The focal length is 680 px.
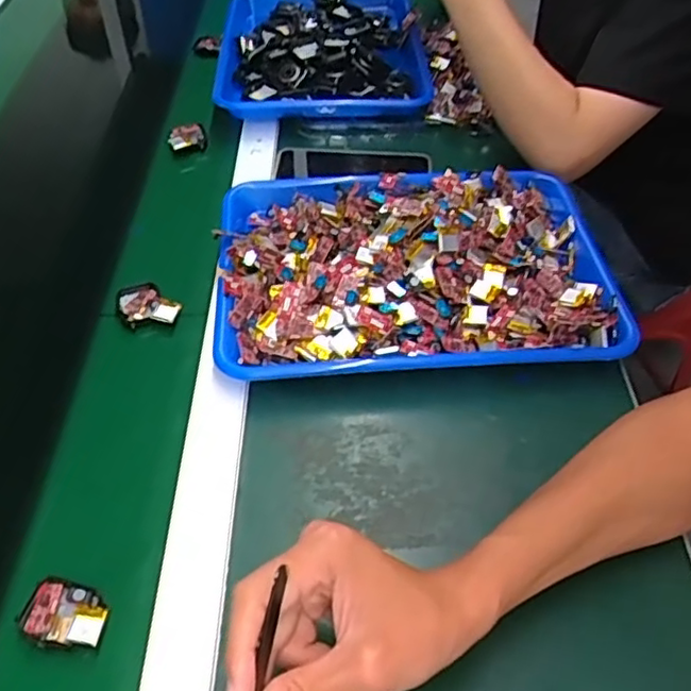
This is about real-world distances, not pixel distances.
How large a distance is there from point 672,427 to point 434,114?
47.4cm

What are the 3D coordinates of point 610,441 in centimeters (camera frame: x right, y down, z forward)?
(16.5, 6.0, 42.6)

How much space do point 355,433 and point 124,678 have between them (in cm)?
21.5

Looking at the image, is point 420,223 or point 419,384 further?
point 420,223

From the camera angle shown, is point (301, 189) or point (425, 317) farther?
point (301, 189)

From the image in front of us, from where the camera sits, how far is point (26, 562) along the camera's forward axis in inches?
17.33

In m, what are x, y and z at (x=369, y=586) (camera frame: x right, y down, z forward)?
(0.011, 0.114, 0.323)

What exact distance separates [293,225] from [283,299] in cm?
9.9

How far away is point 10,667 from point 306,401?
24.9cm

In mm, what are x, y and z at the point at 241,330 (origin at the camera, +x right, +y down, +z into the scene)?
(-83, -12, 545)

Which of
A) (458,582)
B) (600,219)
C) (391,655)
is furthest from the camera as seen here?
(600,219)

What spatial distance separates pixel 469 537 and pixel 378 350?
0.15m

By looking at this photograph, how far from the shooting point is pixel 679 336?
1.05 metres

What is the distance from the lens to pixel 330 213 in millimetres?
611

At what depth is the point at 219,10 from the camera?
117.8 cm

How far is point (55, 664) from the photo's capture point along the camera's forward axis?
396 mm

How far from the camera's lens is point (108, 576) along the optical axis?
0.43m

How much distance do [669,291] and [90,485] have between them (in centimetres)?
77.0

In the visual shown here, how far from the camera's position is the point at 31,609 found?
411 mm

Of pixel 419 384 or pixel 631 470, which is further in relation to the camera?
pixel 419 384

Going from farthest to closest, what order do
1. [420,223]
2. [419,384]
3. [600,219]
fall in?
[600,219]
[420,223]
[419,384]

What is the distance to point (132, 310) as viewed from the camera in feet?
1.90

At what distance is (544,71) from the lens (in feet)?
2.19
